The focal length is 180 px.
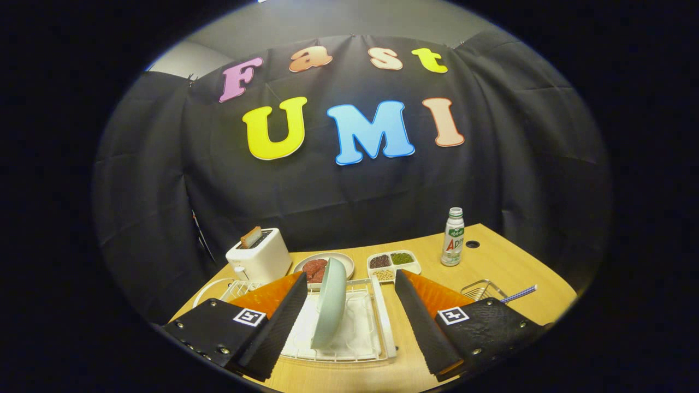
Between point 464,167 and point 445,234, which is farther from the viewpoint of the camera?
point 464,167

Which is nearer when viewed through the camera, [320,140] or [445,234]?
[445,234]

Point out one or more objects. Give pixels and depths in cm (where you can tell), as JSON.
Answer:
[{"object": "basket", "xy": [480, 290]}, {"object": "plate", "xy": [330, 302]}, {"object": "rack", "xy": [382, 327], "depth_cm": 17.9}]

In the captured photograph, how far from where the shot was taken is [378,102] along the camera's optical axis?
0.677m

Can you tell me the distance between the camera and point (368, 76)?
0.645 meters

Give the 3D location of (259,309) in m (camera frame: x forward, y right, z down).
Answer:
(0.075, -0.055, 0.070)

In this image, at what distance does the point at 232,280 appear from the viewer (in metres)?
0.472

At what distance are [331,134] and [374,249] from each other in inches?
21.78

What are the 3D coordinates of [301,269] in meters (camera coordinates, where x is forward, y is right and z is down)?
(0.512, -0.165, 0.237)

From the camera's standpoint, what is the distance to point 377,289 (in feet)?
0.882

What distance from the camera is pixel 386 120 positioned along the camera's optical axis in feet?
2.278

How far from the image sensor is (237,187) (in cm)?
69.6

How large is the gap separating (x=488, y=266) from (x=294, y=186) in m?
0.780

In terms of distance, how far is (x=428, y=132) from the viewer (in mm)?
711

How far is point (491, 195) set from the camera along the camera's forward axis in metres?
0.764

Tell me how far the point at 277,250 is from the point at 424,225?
63.6 centimetres

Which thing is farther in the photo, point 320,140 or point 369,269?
point 320,140

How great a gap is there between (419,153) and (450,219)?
435mm
